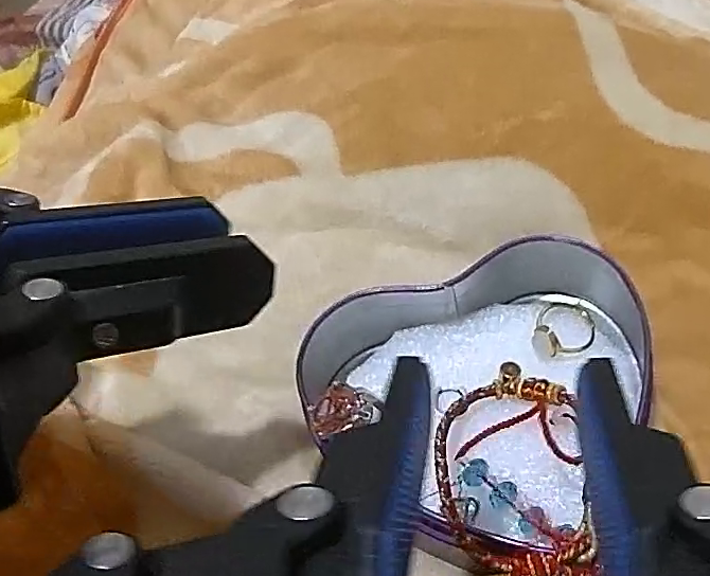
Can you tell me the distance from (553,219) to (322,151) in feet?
0.33

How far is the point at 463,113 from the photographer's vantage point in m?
0.26

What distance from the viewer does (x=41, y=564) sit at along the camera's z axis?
0.588ft

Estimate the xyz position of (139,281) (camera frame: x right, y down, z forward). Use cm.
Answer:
(-4.0, -0.1, 11.5)

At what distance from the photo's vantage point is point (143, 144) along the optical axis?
30.0 cm

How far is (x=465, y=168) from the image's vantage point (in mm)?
249

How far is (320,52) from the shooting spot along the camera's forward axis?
0.981 feet

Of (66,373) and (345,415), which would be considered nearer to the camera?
(66,373)

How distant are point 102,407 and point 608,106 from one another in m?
0.23

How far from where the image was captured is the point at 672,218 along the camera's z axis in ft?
0.73

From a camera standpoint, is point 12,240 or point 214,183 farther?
point 214,183

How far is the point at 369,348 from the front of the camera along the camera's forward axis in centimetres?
20.3

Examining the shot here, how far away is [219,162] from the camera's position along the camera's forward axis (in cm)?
29.1

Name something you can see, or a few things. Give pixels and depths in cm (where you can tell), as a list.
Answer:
- purple heart-shaped tin (474, 276): 19.9 cm
- tan plush blanket (622, 112): 24.5 cm
- red-and-gold cord bracelet (516, 472)

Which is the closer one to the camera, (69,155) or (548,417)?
(548,417)

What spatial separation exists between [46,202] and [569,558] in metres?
0.28

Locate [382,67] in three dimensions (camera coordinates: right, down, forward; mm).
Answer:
(10, -98, 281)

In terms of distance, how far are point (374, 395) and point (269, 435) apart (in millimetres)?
41
